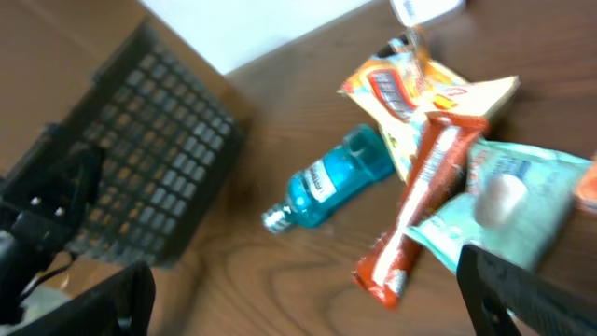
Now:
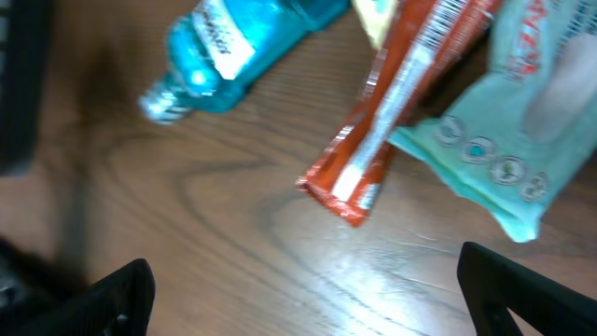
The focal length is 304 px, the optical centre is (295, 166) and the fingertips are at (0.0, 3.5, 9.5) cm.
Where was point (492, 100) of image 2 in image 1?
[459, 206]
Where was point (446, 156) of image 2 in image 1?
[436, 240]
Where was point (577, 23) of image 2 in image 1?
[497, 168]
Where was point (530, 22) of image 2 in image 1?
[474, 167]
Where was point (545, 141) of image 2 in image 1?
[492, 229]
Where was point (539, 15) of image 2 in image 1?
[477, 164]
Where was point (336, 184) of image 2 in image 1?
[374, 270]
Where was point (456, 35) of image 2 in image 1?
[439, 175]
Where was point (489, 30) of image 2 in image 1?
[465, 176]
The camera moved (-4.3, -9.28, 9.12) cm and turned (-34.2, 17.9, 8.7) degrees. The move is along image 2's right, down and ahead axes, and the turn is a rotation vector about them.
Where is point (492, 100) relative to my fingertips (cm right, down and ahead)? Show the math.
Match in image 1: (459, 206)
Lens distortion: small
With the camera's turn undone = (459, 206) rotated by (34.2, -17.9, -8.7) degrees = (351, -1)
Parallax in x = 351 - 492 = -141 px
Pixels from centre = 351 - 295 = 56 px
Depth = (focal length * move right - pixels from centre * move ahead) / parallax = (304 * (-4.3) - 56 * 9.12) / (-141) = (-1307.2 - 510.72) / (-141) = -1817.92 / (-141) = 12.9 cm
Right of the camera = (x - centre x) * depth / focal length = (492 - 295) * 12.9 / 304 = 8.4 cm
Down from the camera = (y - centre y) * depth / focal length = (100 - 166) * 12.9 / 304 = -2.8 cm
From the fingertips = (right, down, depth) - fingertips = (8.4, -2.8, 12.9) - (0.0, 3.5, 9.5) = (8.4, -6.3, 3.4) cm
If I closed now, would that point be between the fingertips? no
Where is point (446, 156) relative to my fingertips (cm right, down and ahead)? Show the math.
Match in image 1: (436, 240)
Lens distortion: small
With the camera's turn undone = (436, 240) rotated by (34.2, -17.9, -8.7) degrees = (330, 38)
Parallax in y = 38 - 156 = -118 px
Pixels from centre = 38 - 166 = -128 px
Depth = (focal length * move down - pixels from centre * move ahead) / parallax = (304 * (-9.28) - (-128) * 9.12) / (-118) = (-2821.12 - (-1167.36)) / (-118) = -1653.76 / (-118) = 14.0 cm
Right of the camera = (x - centre x) * depth / focal length = (446 - 295) * 14.0 / 304 = 7.0 cm
Down from the camera = (y - centre y) * depth / focal length = (156 - 166) * 14.0 / 304 = -0.5 cm
From the fingertips = (right, down, depth) - fingertips = (7.0, -0.5, 14.0) - (0.0, 3.5, 9.5) = (7.0, -4.0, 4.5) cm
If I closed now, would that point be between the fingertips? no
